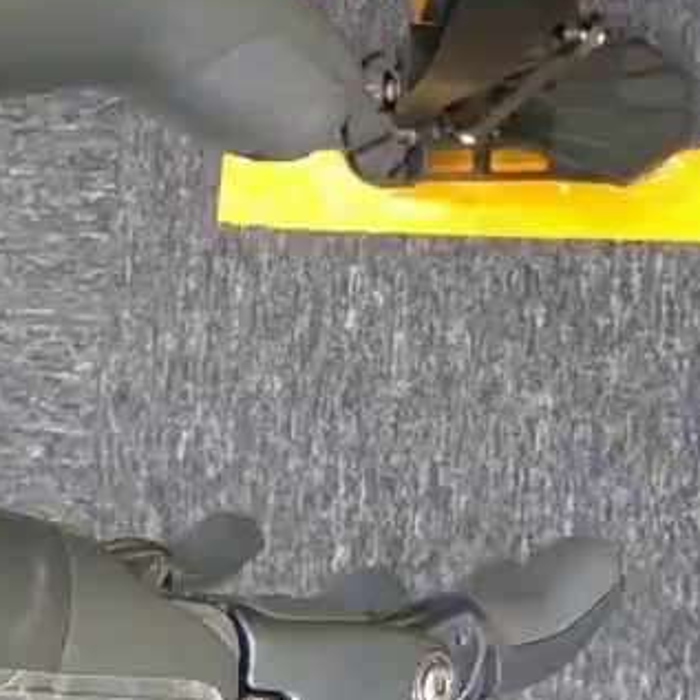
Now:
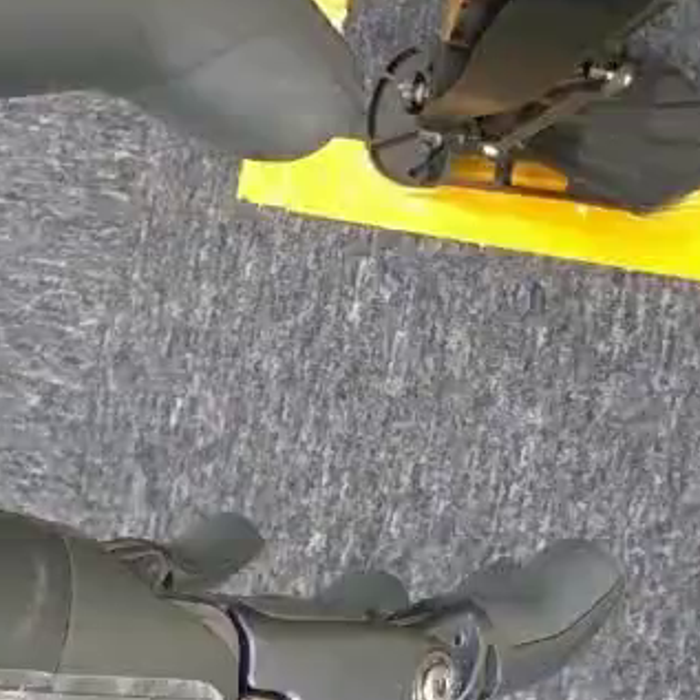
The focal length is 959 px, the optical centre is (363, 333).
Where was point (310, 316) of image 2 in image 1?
[306, 331]
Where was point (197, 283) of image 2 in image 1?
[188, 313]
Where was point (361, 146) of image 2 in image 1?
[338, 155]
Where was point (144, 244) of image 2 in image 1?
[130, 281]
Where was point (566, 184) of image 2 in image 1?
[545, 165]
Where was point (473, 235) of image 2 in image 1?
[460, 227]
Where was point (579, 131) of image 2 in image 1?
[552, 110]
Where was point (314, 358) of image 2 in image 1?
[315, 372]
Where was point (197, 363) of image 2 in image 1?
[198, 392]
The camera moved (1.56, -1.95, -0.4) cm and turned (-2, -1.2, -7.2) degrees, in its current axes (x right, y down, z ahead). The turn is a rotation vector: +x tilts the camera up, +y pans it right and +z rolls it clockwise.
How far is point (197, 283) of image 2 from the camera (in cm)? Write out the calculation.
Match in image 1: (188, 313)
Lens distortion: small
With the camera's turn undone = (188, 313) rotated by (2, 1.2, 7.2) degrees = (214, 259)
Disparity in y = 259 - 283 = -24 px
Pixels from centre = 259 - 333 = -74 px
Depth = (focal length * move down - pixels from centre * move ahead) / disparity = (959 * (-1.95) - (-74) * (-0.4)) / (-24) = (-1870.05 - 29.6) / (-24) = -1899.65 / (-24) = 79.2 cm
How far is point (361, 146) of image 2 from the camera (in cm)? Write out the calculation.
Match in image 1: (338, 155)
Lens distortion: small
With the camera's turn undone = (338, 155) rotated by (2, 1.2, 7.2) degrees = (383, 120)
Disparity in y = 120 - 146 = -26 px
Pixels from centre = 120 - 333 = -213 px
Depth = (focal length * move down - pixels from centre * move ahead) / disparity = (959 * (-1.95) - (-213) * (-0.4)) / (-26) = (-1870.05 - 85.2) / (-26) = -1955.25 / (-26) = 75.2 cm
